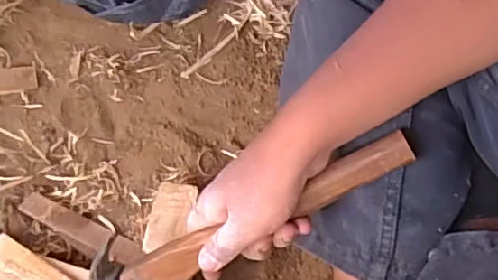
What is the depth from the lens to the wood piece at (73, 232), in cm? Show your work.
Edges: (20, 203), (133, 261)
Actual span parallel to the image plane ≈ 12.6 cm
Span in pixels = √((133 - 20)² + (261 - 203)²) = 127 px
Focal length ≈ 570 px
Distance = focal length · actual span / span in pixels = 570 · 12.6 / 127 = 56.6 cm
